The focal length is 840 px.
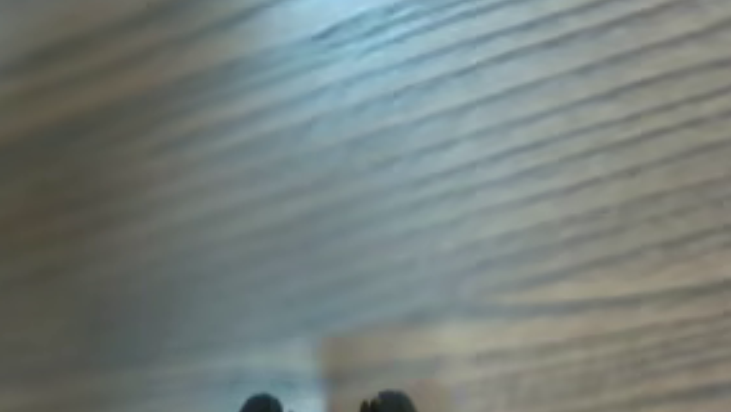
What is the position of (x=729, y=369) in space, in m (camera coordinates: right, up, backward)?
(0.101, -0.045, -0.244)

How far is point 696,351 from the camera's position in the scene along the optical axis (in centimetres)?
24.0

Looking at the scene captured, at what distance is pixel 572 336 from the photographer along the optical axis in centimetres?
23.3

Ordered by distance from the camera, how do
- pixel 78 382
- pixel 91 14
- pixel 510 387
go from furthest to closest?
pixel 510 387 > pixel 78 382 > pixel 91 14

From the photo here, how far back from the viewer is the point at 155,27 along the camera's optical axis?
195 millimetres

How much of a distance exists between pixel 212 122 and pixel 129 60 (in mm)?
25

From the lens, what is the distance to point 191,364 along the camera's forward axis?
0.711ft

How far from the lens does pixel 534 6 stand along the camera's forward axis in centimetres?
21.0

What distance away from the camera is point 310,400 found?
224 millimetres

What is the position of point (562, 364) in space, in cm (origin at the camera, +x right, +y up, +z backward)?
(5.3, -4.3, -23.4)

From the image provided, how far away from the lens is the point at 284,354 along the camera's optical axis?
0.722ft

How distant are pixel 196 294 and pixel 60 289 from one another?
0.111 ft

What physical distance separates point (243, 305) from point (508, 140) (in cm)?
8.0

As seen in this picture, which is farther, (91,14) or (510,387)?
(510,387)

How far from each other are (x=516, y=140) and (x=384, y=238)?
0.138 feet

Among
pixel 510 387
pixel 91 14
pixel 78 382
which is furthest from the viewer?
pixel 510 387

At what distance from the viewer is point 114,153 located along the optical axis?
7.90 inches

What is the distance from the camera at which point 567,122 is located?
0.716 feet

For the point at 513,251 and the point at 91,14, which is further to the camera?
the point at 513,251

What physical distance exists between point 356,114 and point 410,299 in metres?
0.05

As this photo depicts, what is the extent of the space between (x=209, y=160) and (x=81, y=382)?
0.217 feet

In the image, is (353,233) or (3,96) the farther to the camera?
(353,233)

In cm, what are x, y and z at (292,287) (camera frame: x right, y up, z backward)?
(-1.9, -2.0, -21.6)
